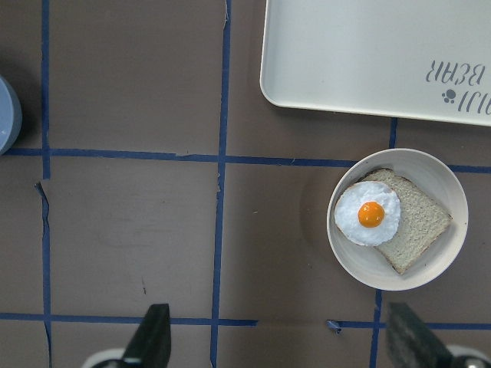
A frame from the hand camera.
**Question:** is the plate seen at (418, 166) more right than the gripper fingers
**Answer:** yes

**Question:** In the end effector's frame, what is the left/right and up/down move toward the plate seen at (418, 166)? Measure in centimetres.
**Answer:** right: 22.7 cm, up: 4.7 cm

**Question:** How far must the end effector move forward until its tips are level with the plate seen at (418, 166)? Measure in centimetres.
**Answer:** ~34.2 cm

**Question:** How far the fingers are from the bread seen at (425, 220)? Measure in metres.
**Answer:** ~0.412 m

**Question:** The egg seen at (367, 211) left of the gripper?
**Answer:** no

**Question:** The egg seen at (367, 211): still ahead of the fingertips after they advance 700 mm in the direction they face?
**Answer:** no

